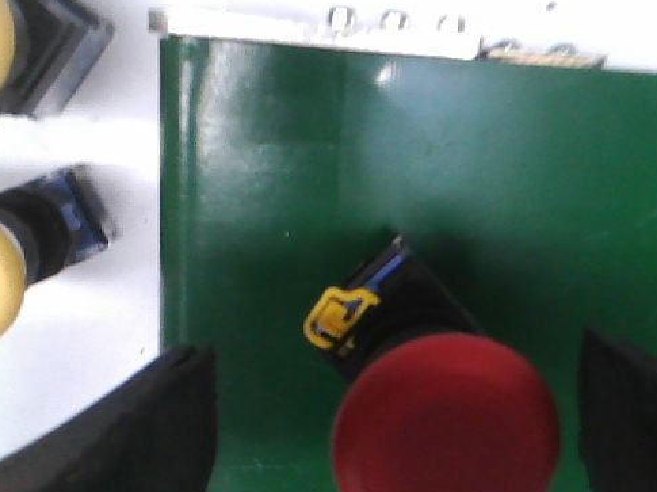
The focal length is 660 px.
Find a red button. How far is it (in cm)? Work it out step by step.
Position in the image: (447, 435)
Opposite edges: (333, 443), (558, 443)
Size in the image = 558 - 333 = 225 px
Real size ≈ 4.0 cm
Distance = focal length * real size / size in the image = 660 * 4.0 / 225 = 11.7 cm
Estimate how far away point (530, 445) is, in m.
0.115
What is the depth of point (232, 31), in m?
0.157
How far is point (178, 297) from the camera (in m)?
0.173
